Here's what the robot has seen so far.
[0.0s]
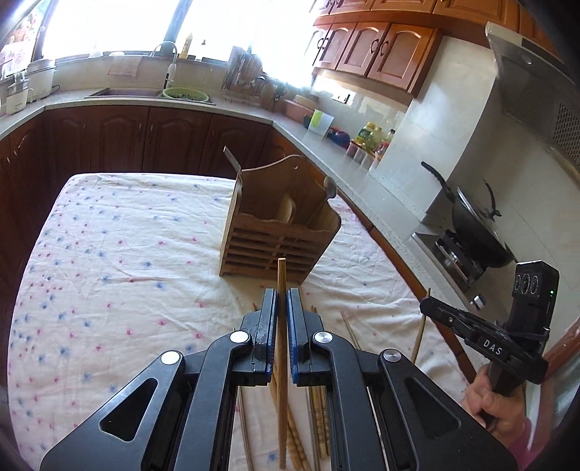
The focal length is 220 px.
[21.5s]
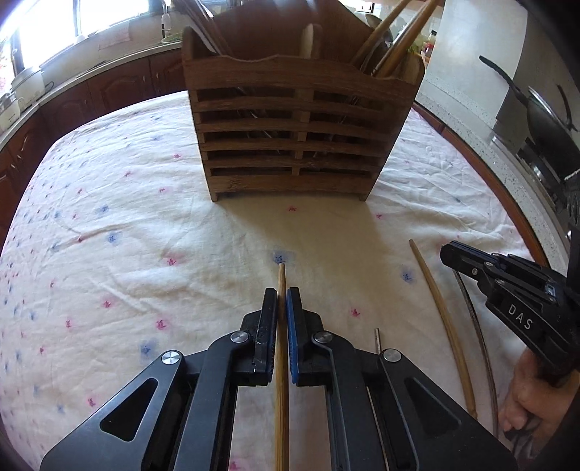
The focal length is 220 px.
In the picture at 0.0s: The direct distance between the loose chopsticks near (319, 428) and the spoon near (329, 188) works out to 0.34 m.
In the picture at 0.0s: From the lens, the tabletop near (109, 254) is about 0.27 m away.
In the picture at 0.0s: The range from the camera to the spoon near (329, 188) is 0.34 m.
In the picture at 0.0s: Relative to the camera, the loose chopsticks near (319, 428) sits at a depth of 0.19 m.
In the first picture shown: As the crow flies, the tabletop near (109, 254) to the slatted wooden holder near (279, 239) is 0.26 m.
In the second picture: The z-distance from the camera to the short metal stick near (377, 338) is 0.13 m.
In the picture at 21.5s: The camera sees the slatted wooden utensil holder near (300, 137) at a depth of 0.14 m.
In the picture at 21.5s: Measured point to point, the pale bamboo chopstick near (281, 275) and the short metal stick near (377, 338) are 0.08 m apart.
